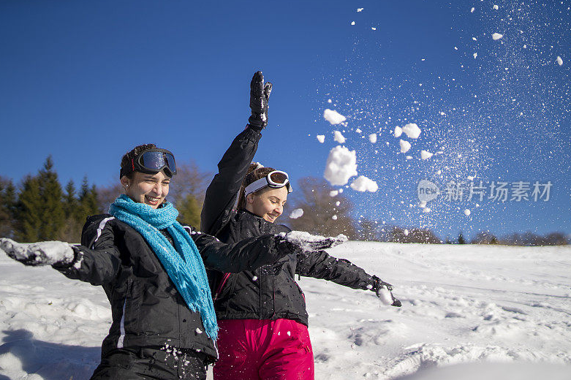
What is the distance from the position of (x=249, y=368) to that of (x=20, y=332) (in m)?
2.26

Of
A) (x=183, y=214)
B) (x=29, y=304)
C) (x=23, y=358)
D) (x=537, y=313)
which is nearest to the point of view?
(x=23, y=358)

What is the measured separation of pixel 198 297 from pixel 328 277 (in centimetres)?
94

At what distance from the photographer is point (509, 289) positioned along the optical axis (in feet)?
24.5

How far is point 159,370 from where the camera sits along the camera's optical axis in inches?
65.8

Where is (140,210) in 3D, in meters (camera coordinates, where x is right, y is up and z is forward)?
(-0.71, -0.10, 1.99)

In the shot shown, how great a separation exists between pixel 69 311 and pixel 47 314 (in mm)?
197

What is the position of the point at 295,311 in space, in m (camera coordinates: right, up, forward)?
(0.06, -0.67, 2.20)

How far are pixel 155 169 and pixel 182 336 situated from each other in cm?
90

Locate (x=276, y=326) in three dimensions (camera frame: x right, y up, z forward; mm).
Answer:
(-46, -715, 2110)

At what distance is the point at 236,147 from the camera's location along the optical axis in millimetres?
2402

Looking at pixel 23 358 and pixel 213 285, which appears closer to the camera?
pixel 213 285

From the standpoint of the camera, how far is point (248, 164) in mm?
2421

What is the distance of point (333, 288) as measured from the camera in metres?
6.55

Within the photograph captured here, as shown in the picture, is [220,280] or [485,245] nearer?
[220,280]

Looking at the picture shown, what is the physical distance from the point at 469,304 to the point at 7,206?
3122 cm

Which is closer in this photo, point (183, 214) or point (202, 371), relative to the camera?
point (202, 371)

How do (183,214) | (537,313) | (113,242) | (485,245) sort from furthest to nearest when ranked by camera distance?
1. (183,214)
2. (485,245)
3. (537,313)
4. (113,242)

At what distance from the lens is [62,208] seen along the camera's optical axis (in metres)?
31.2

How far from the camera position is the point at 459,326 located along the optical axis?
14.3ft

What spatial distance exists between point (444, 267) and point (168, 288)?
1044cm

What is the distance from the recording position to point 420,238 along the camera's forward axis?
17.3 meters

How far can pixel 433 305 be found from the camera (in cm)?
551
